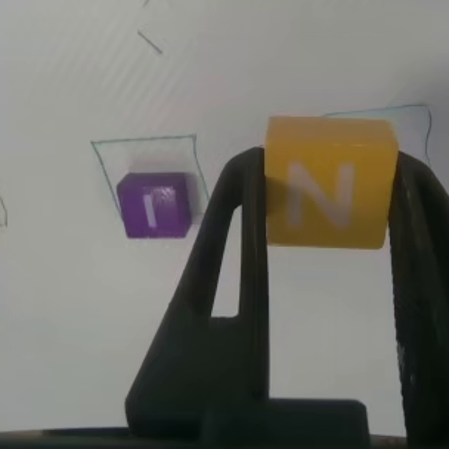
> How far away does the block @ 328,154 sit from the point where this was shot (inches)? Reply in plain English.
Roughly 4.4 inches.
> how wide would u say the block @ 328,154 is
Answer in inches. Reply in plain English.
Just about 1.2 inches.
